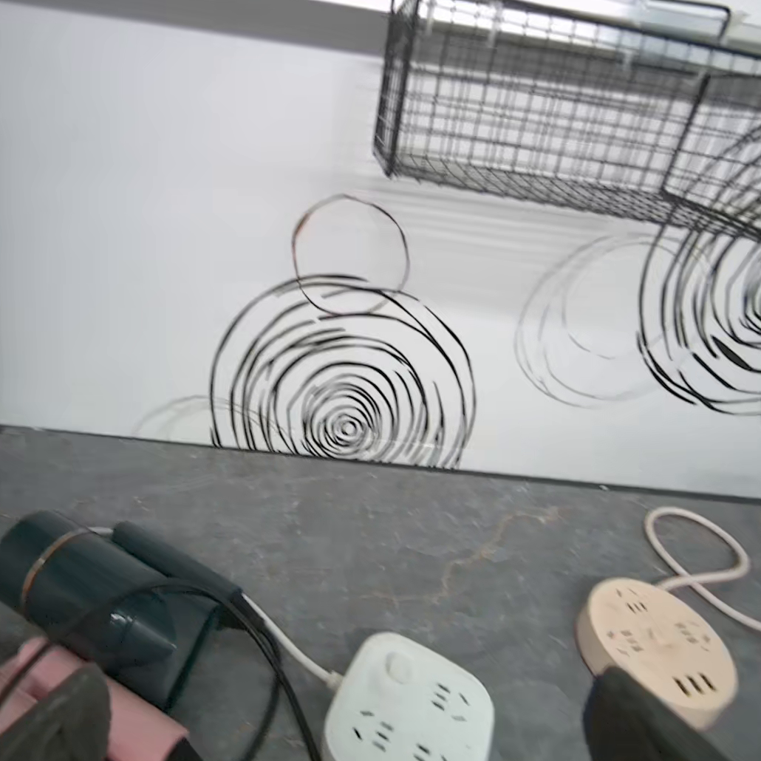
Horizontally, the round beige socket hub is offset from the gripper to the right.
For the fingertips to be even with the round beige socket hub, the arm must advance 0.214 m.
